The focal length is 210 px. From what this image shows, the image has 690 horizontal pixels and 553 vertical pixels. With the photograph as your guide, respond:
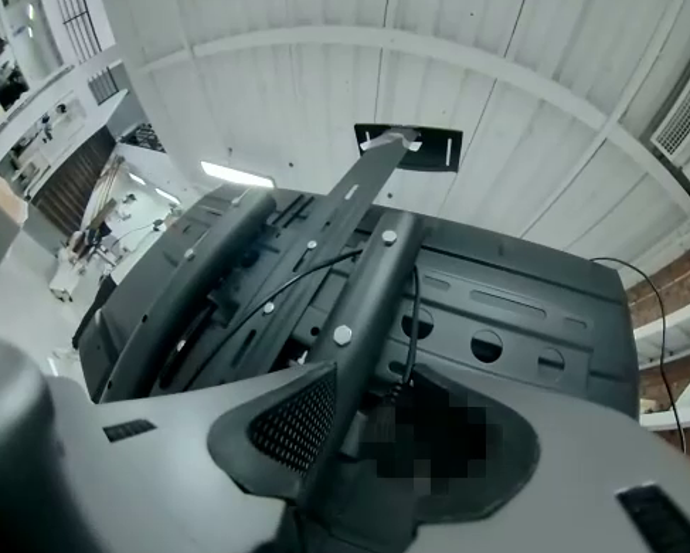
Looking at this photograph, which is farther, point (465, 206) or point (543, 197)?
point (465, 206)

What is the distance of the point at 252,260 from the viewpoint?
0.926 feet

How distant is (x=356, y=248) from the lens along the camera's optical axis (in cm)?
25.5

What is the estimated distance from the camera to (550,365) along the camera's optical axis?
5.47 inches

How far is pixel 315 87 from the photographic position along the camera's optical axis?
4.411 feet

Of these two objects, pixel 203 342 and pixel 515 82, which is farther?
pixel 515 82

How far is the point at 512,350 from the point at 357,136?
1.775 feet

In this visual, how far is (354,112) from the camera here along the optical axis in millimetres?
1417

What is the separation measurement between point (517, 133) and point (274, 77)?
1950 mm

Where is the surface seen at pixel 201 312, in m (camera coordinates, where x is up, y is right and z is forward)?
(-0.047, -0.178, 0.248)

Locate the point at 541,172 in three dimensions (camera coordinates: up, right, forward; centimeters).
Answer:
(71.5, 136.6, 103.2)

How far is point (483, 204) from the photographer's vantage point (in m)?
1.54

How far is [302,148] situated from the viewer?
1974 millimetres

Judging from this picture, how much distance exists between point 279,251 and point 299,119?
2006mm

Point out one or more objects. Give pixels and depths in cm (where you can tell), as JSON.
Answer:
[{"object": "thin cable", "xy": [414, 321]}, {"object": "screen stand", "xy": [364, 306], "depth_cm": 16.0}]

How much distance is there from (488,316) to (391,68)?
1.64 meters

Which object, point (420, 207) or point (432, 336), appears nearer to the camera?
point (432, 336)

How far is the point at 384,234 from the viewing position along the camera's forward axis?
183 mm
